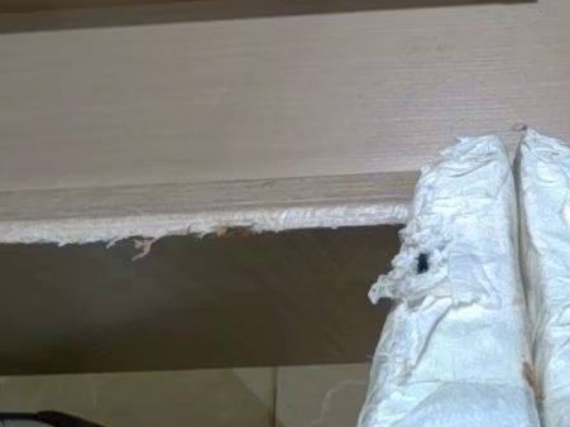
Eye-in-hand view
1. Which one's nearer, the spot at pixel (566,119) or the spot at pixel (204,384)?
the spot at pixel (566,119)
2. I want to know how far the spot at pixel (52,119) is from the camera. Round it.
49 cm
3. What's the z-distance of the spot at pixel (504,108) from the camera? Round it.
42 cm
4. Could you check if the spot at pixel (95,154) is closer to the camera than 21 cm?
no
